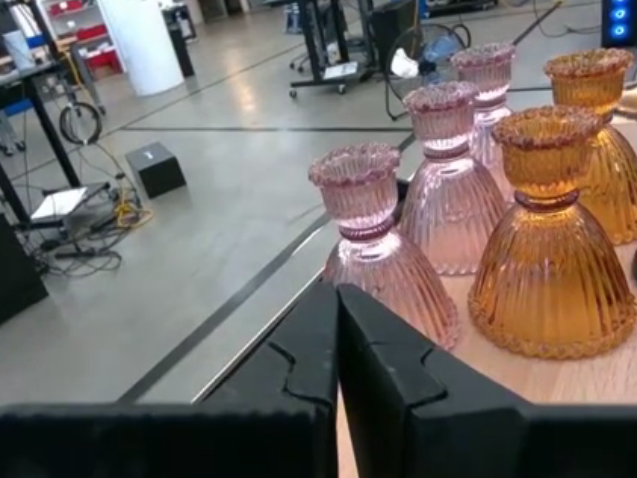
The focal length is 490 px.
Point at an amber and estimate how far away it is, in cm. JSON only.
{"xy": [551, 298], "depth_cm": 20.5}
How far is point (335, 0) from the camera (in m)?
3.634
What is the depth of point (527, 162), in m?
0.188
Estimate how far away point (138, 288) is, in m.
2.221
